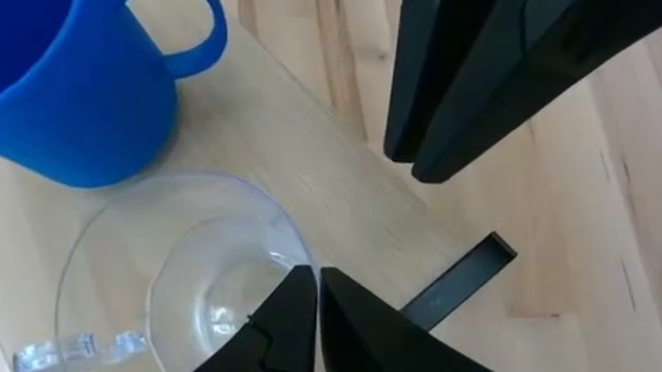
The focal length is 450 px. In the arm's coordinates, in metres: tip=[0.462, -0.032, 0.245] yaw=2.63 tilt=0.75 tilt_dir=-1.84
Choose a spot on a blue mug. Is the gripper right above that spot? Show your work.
Blue mug: pixel (36, 68)
Where the gripper would land: (365, 352)
Gap right in the picture ≈ -0.097 m
Gap up in the picture ≈ 0.080 m
Picture right, in the arm's axes = (cos(yaw), sin(yaw)) = (cos(2.63), sin(2.63)) = (-0.872, 0.490)
Picture up, in the arm's axes = (-sin(yaw), cos(yaw)) = (-0.490, -0.872)
Move = gap right · picture right + gap up · picture up = -0.097 · (-0.872, 0.490) + 0.080 · (-0.490, -0.872) = (0.045, -0.117) m
Goal = tip + move = (0.462, -0.032) + (0.045, -0.117) = (0.507, -0.149) m
Distance to move = √(0.045² + (-0.117)²) = 0.125 m
Lined up (within 0.02 m)? 0.125 ≥ 0.02, so no
